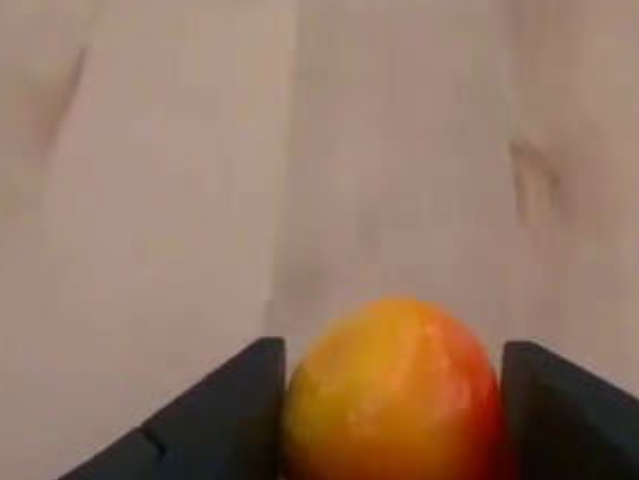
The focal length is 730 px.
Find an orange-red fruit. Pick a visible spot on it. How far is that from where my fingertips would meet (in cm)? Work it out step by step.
Where the fingertips would meet: pixel (411, 366), depth: about 10.9 cm
Orange-red fruit: pixel (393, 425), depth: about 8.2 cm
Forward = object depth - fingertip depth = 8.2 - 10.9 = -2.7 cm
Right of the fingertips: about -0.5 cm
Down from the fingertips: about 0.2 cm
Total distance = sqrt(forward^2 + right^2 + down^2) = sqrt((-2.7)^2 + (-0.5)^2 + 0.2^2) = 2.8 cm
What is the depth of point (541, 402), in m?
0.090
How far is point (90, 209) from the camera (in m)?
0.140
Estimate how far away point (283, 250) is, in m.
0.135
